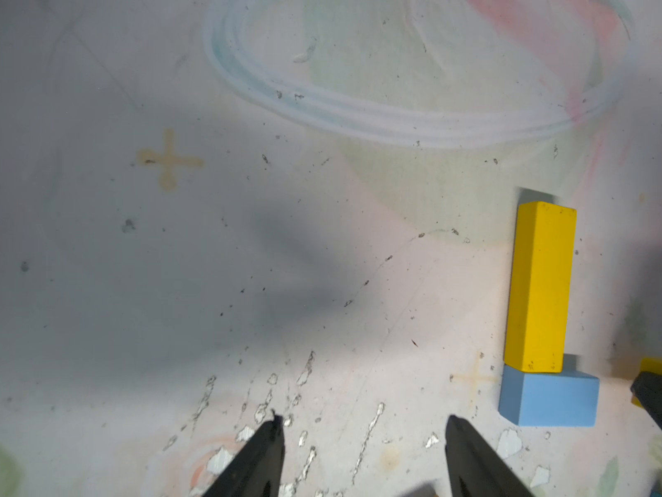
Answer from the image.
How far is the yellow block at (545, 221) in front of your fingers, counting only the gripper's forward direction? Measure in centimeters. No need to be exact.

The yellow block at (545, 221): 9 centimeters.

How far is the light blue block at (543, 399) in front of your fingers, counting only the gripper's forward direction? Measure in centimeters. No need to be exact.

The light blue block at (543, 399): 5 centimeters.

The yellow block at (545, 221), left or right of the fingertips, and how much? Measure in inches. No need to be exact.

Probably 4 inches right.

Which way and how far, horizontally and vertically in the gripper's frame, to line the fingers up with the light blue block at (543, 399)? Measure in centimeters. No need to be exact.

Shift 10 centimeters right and 5 centimeters down.

